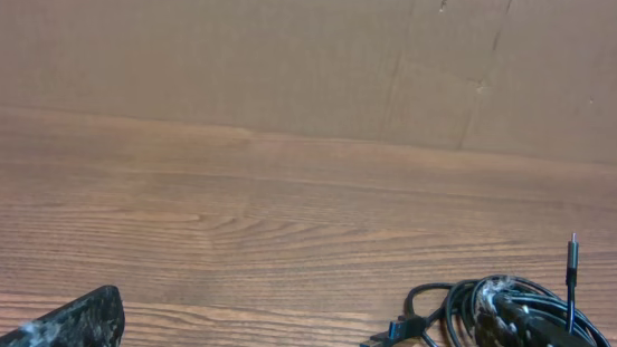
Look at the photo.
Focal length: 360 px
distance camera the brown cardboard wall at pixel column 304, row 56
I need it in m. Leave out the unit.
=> 0.565
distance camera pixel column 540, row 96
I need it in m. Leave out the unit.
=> 0.609
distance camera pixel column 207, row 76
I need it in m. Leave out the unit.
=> 0.575
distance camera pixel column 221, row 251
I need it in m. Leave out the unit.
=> 0.350
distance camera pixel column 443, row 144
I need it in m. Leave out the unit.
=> 0.645
